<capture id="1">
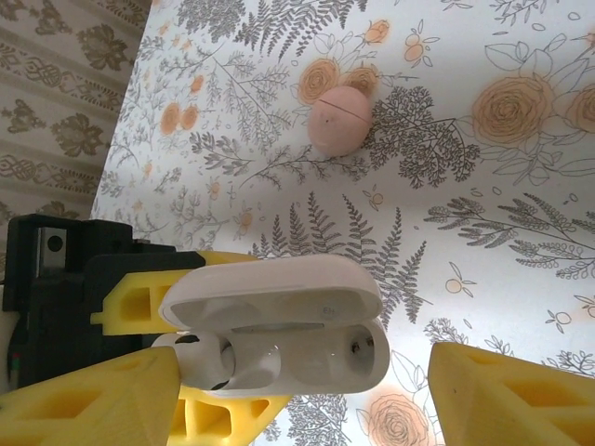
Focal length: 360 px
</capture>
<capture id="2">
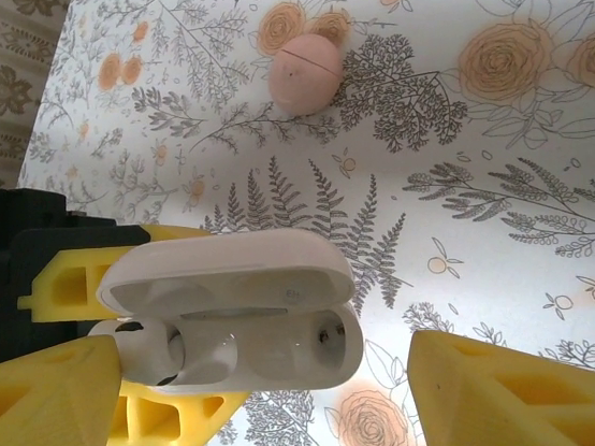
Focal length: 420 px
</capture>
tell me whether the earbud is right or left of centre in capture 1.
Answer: left
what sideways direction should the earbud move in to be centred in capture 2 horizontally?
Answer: right
